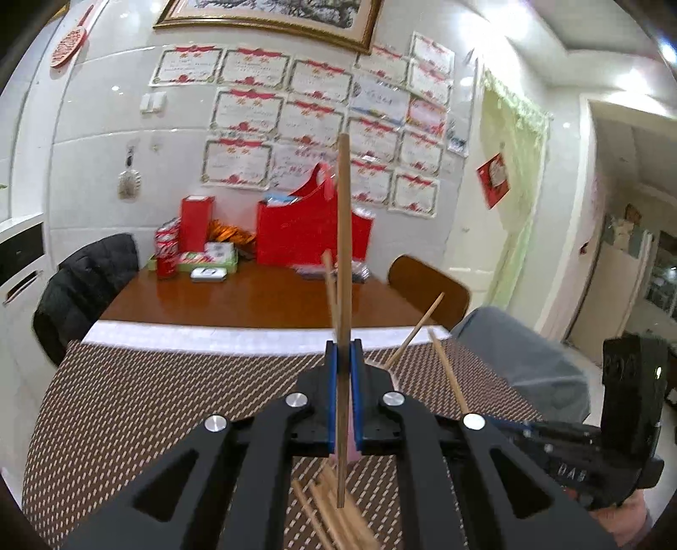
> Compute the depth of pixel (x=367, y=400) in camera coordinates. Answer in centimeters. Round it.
8
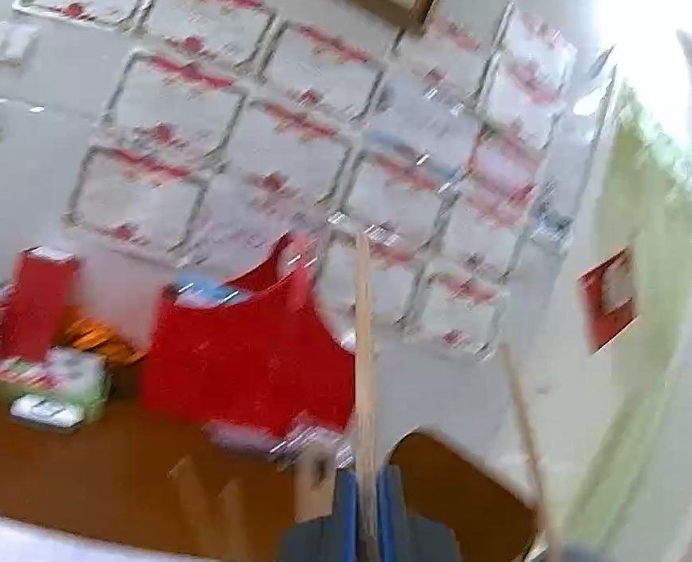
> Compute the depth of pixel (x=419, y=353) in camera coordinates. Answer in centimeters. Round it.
123
